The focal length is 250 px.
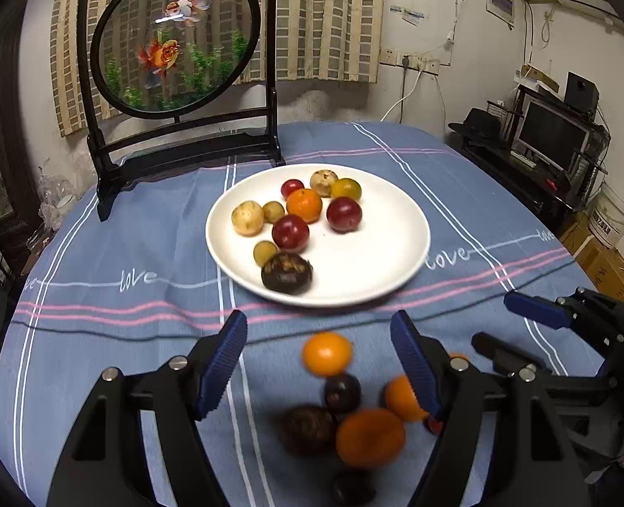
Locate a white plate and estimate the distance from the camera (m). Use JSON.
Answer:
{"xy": [380, 274], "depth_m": 0.252}

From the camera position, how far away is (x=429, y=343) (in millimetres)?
86

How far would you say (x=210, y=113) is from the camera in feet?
2.915

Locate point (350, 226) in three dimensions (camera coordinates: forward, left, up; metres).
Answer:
(0.288, -0.045, 0.031)

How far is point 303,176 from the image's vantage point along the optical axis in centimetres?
36.2

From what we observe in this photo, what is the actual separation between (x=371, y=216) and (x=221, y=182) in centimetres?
25.2

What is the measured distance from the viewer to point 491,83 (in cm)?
92.4

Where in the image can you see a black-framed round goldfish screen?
(174, 48)

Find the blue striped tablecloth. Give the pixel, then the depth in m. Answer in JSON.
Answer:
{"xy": [132, 233], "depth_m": 0.295}

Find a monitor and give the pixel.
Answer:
(553, 134)

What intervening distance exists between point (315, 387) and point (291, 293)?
83mm

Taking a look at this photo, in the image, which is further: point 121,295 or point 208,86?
point 208,86

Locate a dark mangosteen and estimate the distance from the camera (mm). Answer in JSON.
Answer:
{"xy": [287, 272], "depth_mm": 215}

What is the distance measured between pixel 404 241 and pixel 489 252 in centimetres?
12.5

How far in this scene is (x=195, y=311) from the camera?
0.221 metres

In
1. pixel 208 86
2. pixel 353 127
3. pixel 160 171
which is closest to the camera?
pixel 208 86

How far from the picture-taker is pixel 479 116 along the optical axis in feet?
2.889

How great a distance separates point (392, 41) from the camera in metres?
0.795

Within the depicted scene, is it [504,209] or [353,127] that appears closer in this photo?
[504,209]

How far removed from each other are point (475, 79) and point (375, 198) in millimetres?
1322

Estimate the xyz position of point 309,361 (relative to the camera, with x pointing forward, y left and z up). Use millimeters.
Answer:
(173, 2, -79)

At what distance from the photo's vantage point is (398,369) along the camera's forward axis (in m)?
0.185
